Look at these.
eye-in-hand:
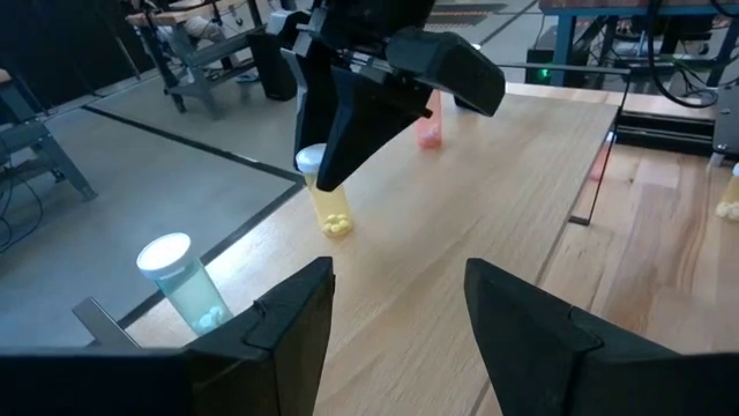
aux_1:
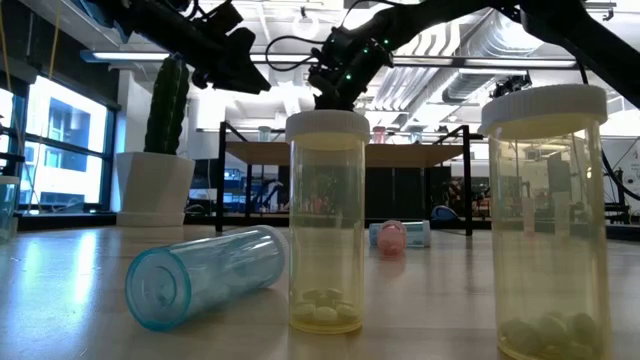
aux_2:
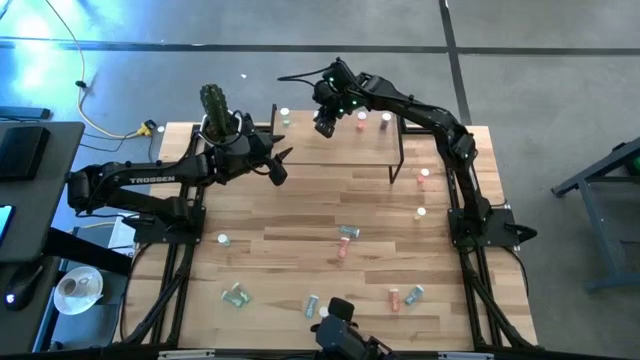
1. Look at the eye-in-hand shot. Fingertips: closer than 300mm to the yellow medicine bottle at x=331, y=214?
yes
